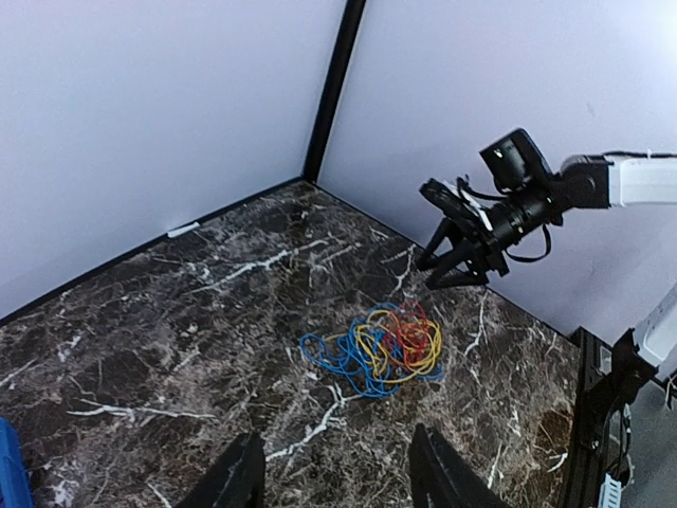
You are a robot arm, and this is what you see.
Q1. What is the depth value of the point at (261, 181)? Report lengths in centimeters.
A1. 76.2

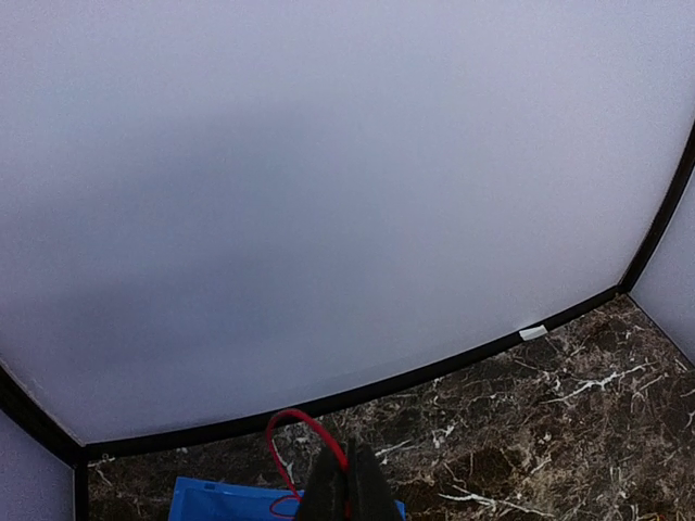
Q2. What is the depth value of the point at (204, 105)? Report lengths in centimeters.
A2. 23.9

